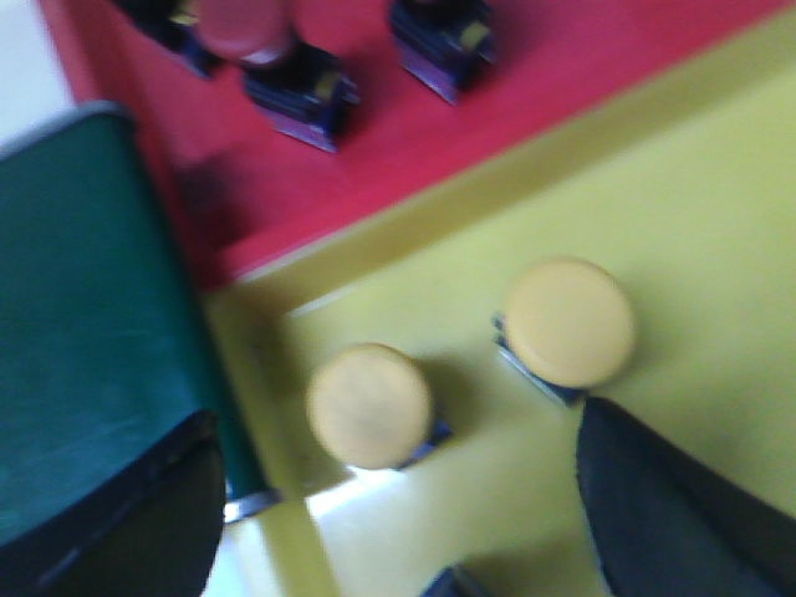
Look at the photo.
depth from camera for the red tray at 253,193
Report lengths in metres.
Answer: The red tray at 253,193 sits about 0.293 m away.
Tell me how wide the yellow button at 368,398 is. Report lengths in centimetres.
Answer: Around 3.8 cm across.
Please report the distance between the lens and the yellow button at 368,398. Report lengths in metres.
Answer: The camera is 0.188 m from the yellow button at 368,398.
